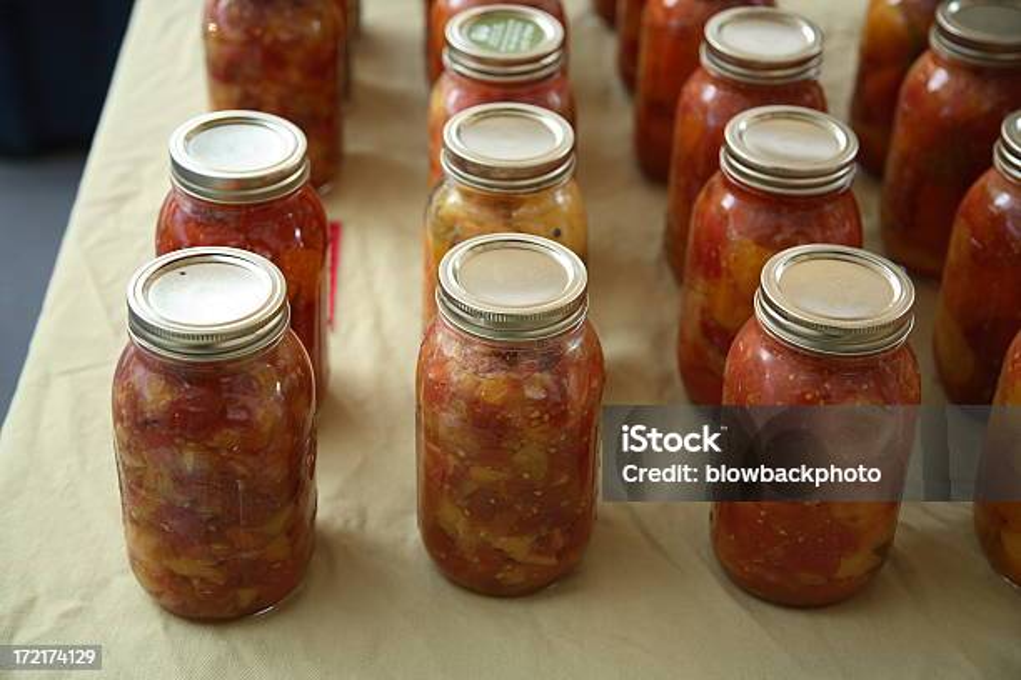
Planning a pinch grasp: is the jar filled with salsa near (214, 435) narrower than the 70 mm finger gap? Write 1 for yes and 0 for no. 0
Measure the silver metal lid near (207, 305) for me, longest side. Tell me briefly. Best guess, 73 mm.
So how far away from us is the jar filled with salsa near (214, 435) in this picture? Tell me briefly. I'd estimate 1053 mm.
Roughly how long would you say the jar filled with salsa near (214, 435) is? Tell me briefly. Maybe 173 mm.
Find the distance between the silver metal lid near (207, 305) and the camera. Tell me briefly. Its depth is about 1065 mm.
